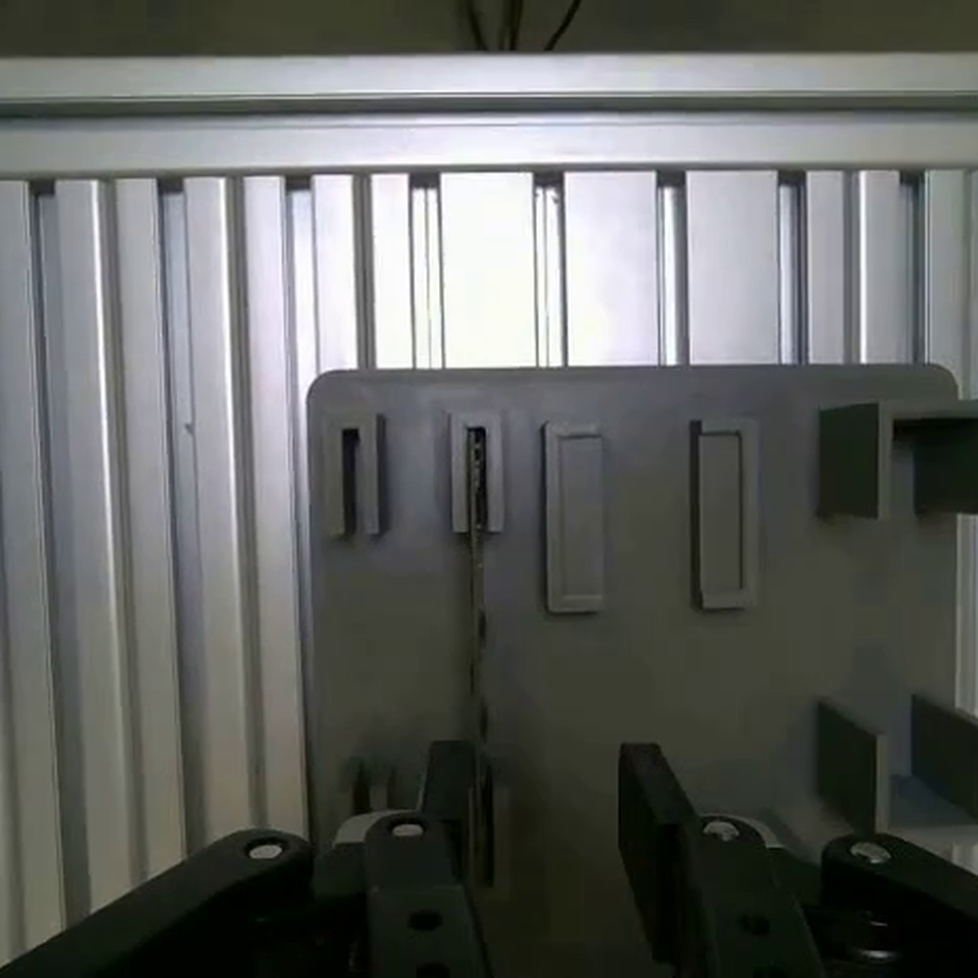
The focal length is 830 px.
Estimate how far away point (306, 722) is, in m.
0.268
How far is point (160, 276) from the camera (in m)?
0.263
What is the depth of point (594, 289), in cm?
26.5
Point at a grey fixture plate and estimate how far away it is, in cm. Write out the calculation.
Pixel: (678, 598)
Edge pixels: (310, 676), (953, 676)
Size in pixels = 953 - 310 = 643 px
True size ~ 20.8 cm
Distance from the camera = focal length * true size / size in pixels = 830 * 20.8 / 643 = 26.8 cm
